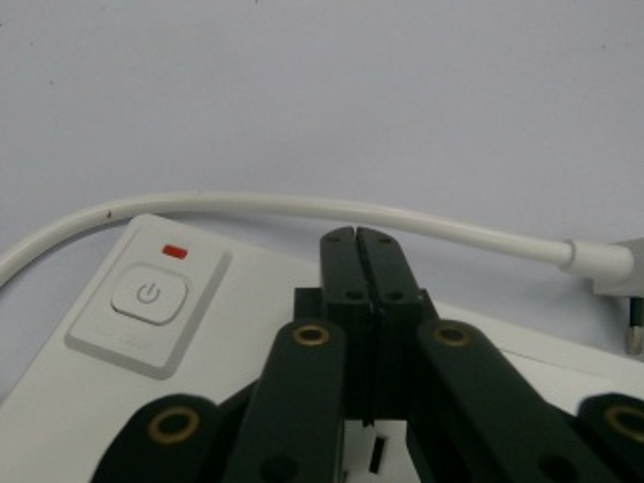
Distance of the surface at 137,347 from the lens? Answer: 103 mm
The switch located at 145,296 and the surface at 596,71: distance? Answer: 241 mm
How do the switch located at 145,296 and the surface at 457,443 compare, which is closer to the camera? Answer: the surface at 457,443
